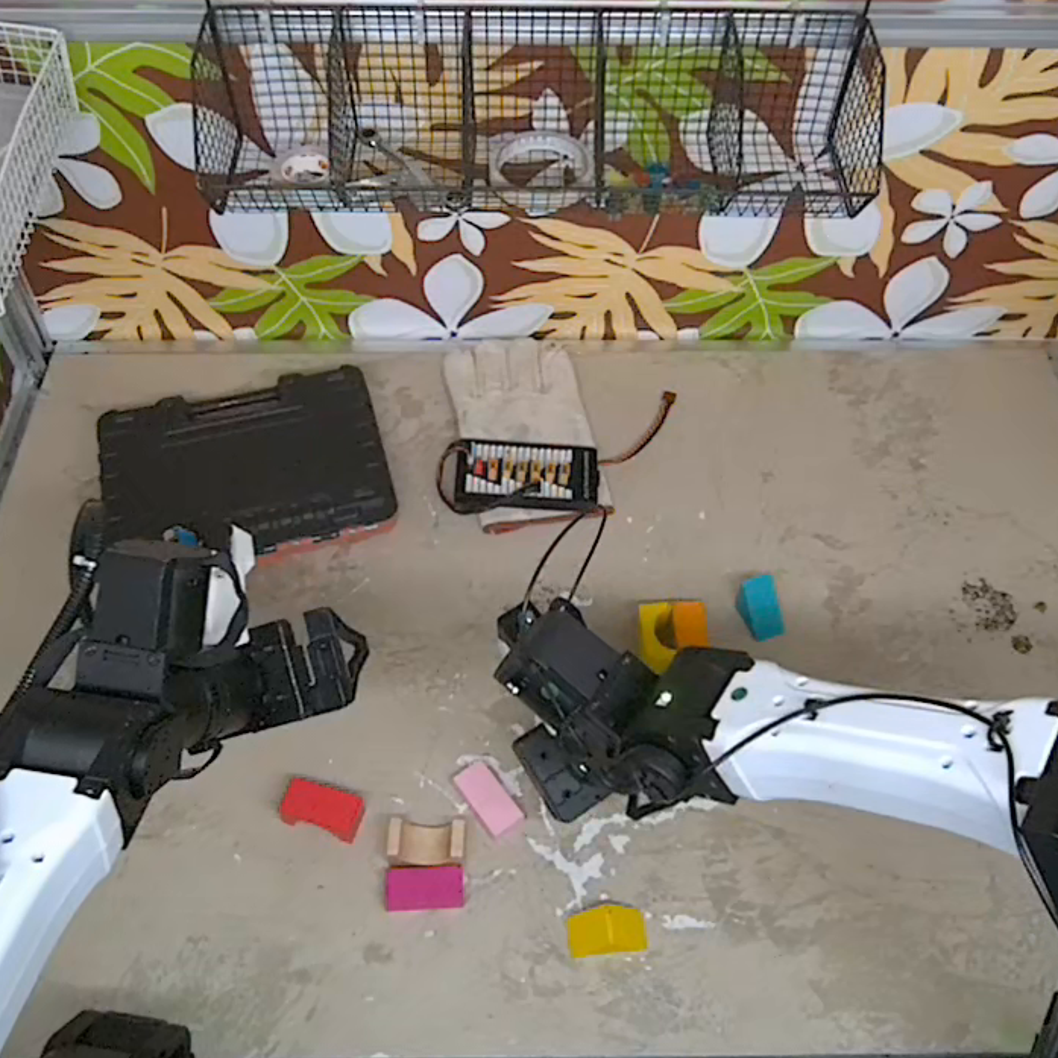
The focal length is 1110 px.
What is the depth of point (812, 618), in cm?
101.3
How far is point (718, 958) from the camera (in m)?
0.837
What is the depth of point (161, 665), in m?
0.610
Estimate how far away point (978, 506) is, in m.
1.096
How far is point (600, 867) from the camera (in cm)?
87.6
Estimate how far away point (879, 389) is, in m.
1.195
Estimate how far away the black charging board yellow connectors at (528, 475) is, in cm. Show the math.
Edges: (453, 475), (603, 475)
Real span ~ 14.7 cm
Span in pixels = 603 - 453 = 150 px
Distance from the camera = focal length * real span / span in pixels = 1110 * 14.7 / 150 = 108.8 cm
